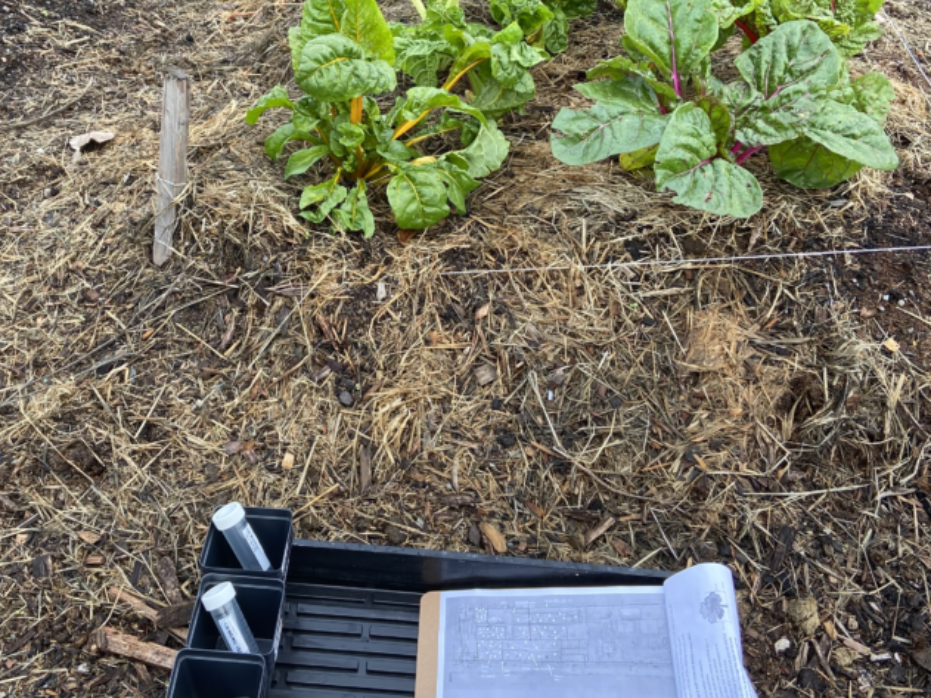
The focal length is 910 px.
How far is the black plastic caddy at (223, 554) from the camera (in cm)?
178.8
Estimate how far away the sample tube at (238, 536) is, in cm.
169.0
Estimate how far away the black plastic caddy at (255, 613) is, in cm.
173.5
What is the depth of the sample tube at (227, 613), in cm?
160.4
